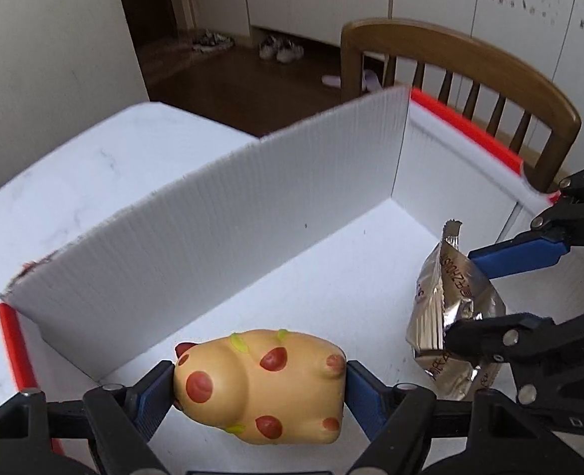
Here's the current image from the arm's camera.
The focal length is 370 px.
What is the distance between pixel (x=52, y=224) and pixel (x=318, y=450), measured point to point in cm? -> 31.0 cm
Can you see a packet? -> yes
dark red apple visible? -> no
